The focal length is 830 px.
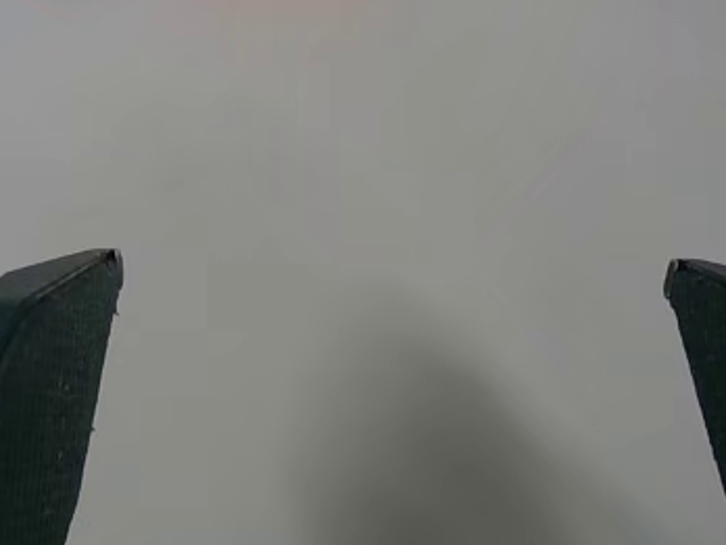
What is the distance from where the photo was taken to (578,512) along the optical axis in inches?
4.33

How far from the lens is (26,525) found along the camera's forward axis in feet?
0.23

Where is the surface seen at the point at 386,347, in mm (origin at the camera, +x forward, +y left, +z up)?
(138, -4, -12)

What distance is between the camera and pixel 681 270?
0.334ft

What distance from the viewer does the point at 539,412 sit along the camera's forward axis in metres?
0.12

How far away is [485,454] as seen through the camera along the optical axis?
0.399 ft

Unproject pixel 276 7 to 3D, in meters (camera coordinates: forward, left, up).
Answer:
(0.243, 0.026, 0.080)

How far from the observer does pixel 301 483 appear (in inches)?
4.77

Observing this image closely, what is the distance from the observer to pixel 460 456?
4.82 inches

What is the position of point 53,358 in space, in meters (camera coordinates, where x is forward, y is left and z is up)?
(0.078, 0.030, -0.008)

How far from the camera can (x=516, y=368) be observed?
0.433ft

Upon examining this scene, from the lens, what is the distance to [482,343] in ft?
0.45
